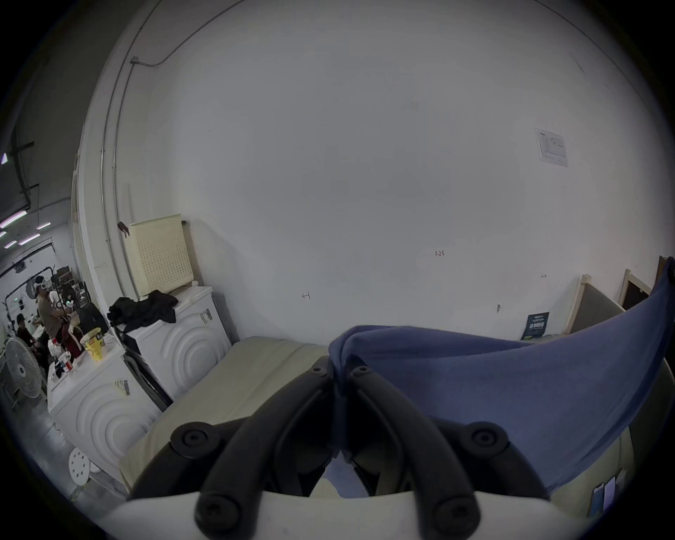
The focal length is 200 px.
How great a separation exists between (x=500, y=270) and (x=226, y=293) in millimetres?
1596

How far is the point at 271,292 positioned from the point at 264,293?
0.051 metres

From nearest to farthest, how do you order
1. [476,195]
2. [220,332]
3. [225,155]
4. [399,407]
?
[399,407]
[476,195]
[225,155]
[220,332]

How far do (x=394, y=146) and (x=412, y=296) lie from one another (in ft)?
2.191

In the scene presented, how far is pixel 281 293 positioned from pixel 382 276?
22.02 inches

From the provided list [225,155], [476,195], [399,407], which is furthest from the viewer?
[225,155]

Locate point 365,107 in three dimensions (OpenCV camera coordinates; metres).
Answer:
(0.116, -0.698, 0.662)

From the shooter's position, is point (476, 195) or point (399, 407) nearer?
point (399, 407)

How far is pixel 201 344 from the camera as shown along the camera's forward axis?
943 mm

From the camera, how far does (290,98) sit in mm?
714

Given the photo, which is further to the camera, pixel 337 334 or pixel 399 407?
pixel 337 334

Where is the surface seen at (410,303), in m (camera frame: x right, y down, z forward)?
(0.344, 0.154, 0.897)

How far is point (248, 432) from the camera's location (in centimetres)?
4.6

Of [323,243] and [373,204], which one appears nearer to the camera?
[373,204]

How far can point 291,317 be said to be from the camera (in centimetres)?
112.2

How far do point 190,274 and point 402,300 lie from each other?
131.1 cm

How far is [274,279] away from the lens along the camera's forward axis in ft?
3.493

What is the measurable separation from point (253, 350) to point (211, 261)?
658 millimetres

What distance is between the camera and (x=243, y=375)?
0.819 metres

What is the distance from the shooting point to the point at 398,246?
83.0 centimetres

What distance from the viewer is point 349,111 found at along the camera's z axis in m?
0.685

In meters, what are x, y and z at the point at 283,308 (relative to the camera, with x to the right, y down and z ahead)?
(-0.316, 0.221, 1.117)

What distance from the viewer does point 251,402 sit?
0.670 metres
